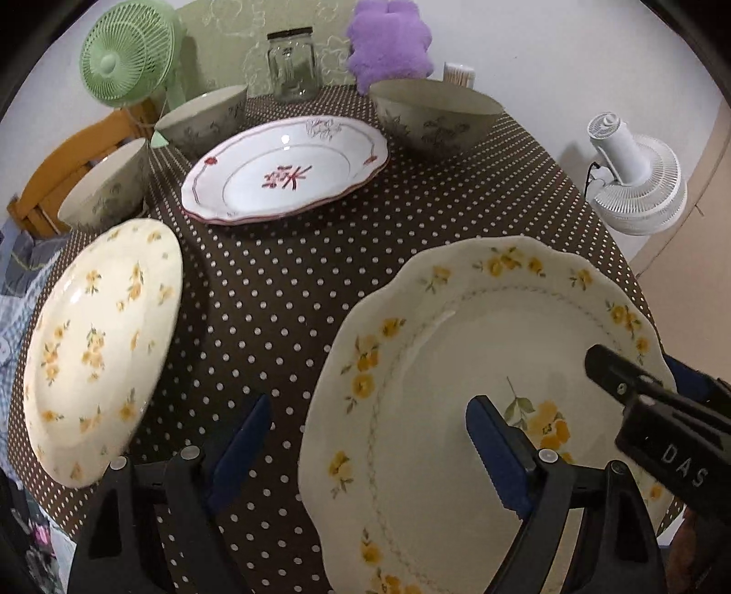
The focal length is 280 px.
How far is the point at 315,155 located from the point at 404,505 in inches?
10.57

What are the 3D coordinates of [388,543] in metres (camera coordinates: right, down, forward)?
(0.008, 0.087, 0.081)

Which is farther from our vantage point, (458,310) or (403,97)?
(403,97)

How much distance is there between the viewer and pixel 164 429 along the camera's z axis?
117mm

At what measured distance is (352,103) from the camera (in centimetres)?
33.0

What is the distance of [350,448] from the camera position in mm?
96

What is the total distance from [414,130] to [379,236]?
0.099m

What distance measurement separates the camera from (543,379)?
0.407 feet

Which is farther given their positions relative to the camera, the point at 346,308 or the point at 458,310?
the point at 346,308

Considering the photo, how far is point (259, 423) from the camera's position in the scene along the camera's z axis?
0.090 m

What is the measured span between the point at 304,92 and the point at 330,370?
44.2 centimetres

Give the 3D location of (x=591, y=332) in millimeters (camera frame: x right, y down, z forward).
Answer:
(132, 9, 127)

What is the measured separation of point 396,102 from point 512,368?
0.648 ft

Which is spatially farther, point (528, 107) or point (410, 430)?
point (528, 107)

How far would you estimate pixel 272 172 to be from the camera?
21.5cm

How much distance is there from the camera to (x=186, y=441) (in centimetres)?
11.5

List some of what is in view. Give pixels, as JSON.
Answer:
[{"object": "toothpick holder", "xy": [459, 73]}, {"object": "wooden chair", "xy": [60, 168]}, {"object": "green fan", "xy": [128, 55]}, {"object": "purple plush toy", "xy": [389, 41]}, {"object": "glass jar", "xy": [292, 63]}]

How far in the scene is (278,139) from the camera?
0.229 meters
